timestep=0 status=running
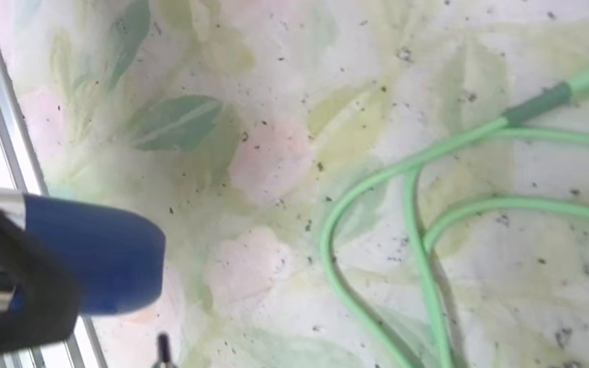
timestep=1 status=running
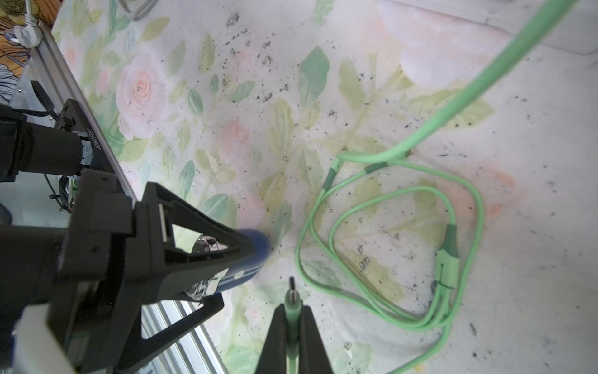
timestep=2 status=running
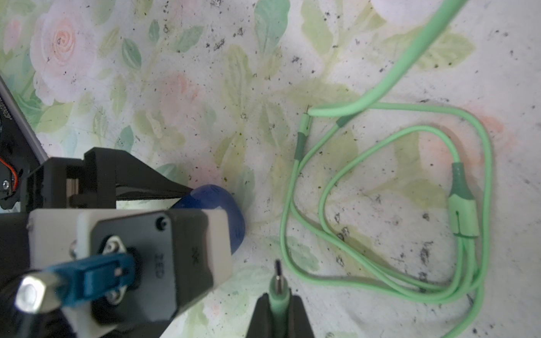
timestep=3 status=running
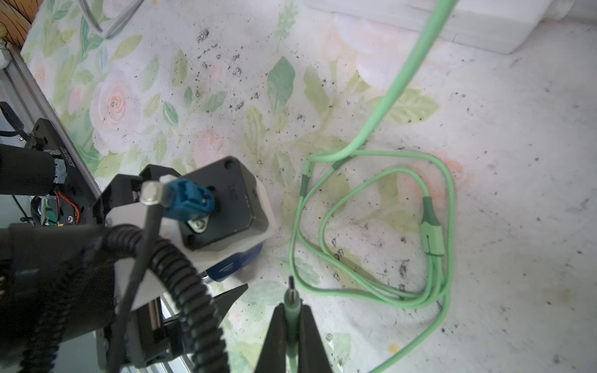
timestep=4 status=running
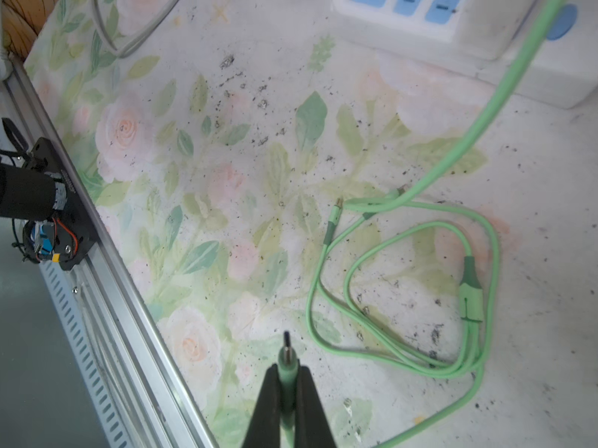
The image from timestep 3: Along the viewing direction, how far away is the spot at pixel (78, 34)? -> 325mm
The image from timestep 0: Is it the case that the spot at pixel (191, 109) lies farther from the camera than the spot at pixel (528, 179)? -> yep
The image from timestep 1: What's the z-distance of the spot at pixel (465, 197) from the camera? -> 153mm
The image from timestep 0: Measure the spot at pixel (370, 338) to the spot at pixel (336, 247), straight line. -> 35mm
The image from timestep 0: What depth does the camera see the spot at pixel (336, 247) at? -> 203mm
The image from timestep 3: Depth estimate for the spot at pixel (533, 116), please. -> 145mm
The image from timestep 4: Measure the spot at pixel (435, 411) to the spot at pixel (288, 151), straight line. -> 227mm
